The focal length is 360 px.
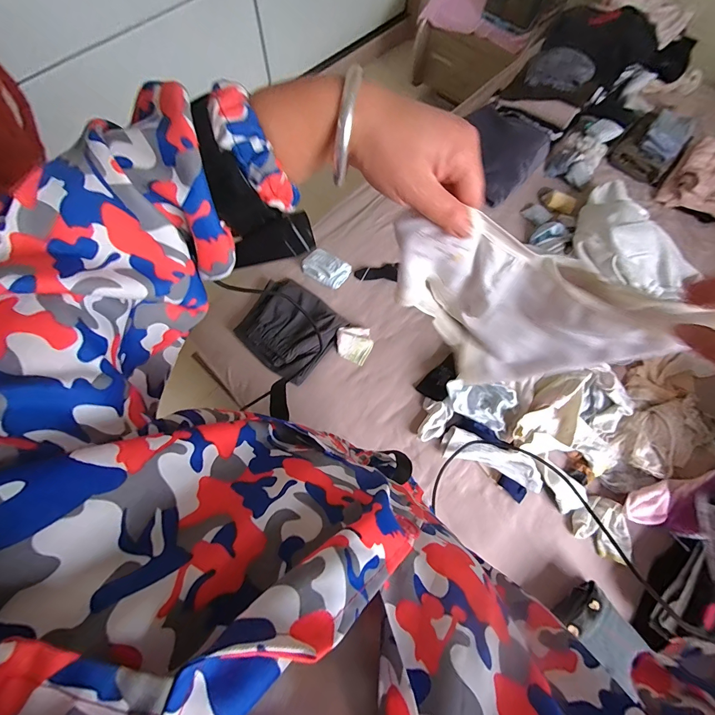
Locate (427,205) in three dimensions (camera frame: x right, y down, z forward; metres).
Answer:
(0.047, -0.103, 0.240)

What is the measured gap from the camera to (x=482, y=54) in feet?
5.469

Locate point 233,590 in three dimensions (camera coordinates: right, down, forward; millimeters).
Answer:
(-58, 108, 165)

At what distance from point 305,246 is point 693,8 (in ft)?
6.145

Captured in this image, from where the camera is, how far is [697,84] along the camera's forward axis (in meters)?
1.245

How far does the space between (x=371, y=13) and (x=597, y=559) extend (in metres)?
2.758

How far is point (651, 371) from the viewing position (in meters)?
0.926

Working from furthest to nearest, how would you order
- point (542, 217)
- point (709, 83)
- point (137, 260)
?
1. point (709, 83)
2. point (542, 217)
3. point (137, 260)

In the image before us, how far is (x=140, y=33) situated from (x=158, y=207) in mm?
2102

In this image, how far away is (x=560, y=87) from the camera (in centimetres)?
106.5

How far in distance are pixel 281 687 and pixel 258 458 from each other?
12.6 centimetres

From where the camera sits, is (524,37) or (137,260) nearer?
(137,260)

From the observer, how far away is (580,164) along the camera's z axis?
3.607ft

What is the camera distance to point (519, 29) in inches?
62.43

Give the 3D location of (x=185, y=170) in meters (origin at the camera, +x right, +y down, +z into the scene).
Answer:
(-0.101, -0.110, 0.209)

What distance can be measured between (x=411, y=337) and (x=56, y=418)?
815 millimetres

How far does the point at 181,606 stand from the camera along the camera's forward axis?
148mm

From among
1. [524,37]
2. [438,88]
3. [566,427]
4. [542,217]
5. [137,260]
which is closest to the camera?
[137,260]

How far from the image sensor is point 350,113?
8.28 inches

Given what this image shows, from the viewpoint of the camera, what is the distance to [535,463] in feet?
2.620

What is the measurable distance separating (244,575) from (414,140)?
25.9 cm

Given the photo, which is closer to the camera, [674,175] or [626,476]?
[626,476]

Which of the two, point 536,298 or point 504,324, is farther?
point 504,324
